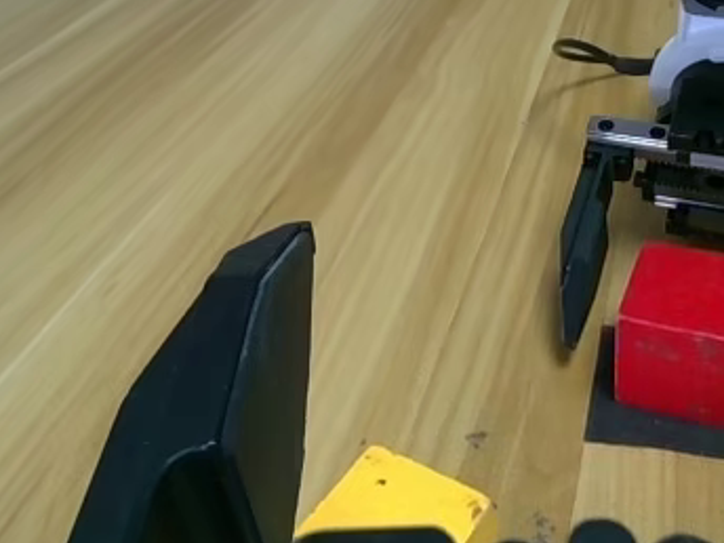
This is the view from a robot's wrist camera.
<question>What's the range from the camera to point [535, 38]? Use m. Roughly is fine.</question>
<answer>I'd estimate 0.51 metres.</answer>
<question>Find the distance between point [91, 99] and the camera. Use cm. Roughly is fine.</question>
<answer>It's about 53 centimetres away.</answer>
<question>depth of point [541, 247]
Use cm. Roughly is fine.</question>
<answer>That's 35 centimetres.</answer>
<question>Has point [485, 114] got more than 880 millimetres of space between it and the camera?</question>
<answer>no</answer>
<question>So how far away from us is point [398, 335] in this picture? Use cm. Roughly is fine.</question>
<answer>Point [398, 335] sits about 33 centimetres away.</answer>
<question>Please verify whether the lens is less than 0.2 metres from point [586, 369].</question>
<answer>no</answer>
